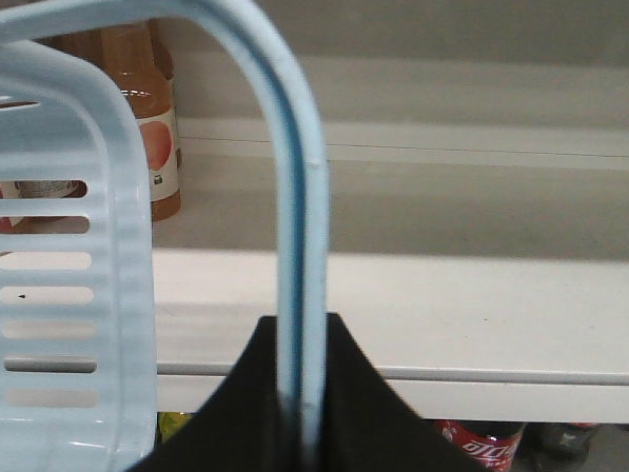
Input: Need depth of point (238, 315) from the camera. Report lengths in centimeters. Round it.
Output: 41 centimeters
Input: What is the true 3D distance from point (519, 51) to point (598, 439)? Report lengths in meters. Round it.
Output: 0.48 meters
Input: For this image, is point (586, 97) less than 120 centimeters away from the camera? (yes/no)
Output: yes
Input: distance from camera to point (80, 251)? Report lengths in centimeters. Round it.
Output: 23 centimeters
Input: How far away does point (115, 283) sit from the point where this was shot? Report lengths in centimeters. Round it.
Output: 26 centimeters
